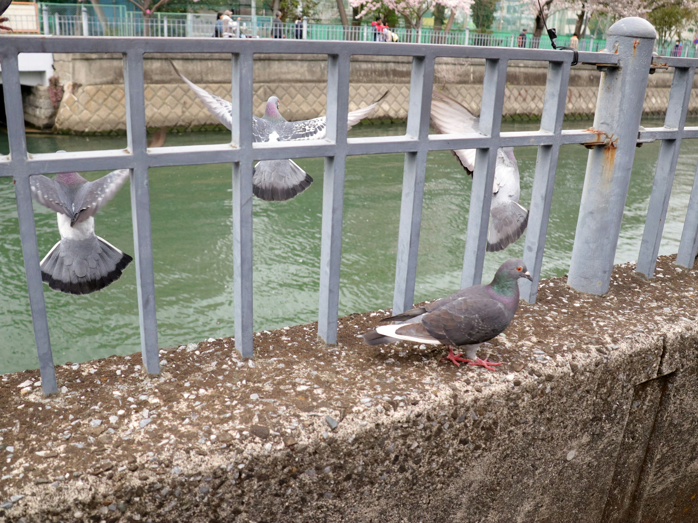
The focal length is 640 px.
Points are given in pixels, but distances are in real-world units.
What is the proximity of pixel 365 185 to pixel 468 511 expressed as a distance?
7567mm

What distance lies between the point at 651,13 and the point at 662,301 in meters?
28.3

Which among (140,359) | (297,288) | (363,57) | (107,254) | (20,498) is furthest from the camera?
(363,57)

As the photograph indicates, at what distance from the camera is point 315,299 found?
5123 mm

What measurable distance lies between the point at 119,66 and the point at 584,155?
1015 cm

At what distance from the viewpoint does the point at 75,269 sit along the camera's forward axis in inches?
107

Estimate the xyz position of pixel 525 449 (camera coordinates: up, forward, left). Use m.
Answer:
(-0.59, 2.00, -0.55)

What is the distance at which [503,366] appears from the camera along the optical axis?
2.03 metres

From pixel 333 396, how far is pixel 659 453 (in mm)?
1404

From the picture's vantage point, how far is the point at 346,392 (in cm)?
182

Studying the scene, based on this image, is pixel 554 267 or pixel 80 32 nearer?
pixel 554 267

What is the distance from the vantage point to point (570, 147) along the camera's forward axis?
1328cm

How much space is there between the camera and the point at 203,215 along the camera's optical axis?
24.7 ft

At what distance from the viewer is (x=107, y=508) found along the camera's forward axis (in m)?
1.43

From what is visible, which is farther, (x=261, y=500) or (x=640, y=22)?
(x=640, y=22)

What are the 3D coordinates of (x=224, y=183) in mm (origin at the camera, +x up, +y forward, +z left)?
(1129, 9270, 1798)

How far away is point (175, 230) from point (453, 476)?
5.57 m

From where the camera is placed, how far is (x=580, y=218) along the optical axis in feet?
8.32

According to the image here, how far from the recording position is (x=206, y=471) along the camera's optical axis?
1512 millimetres

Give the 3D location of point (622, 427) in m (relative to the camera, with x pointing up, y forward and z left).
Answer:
(-0.57, 2.23, -0.95)

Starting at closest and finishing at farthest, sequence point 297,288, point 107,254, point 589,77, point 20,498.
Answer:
point 20,498 → point 107,254 → point 297,288 → point 589,77

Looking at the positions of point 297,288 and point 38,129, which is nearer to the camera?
point 297,288

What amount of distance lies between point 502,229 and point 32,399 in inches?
92.8
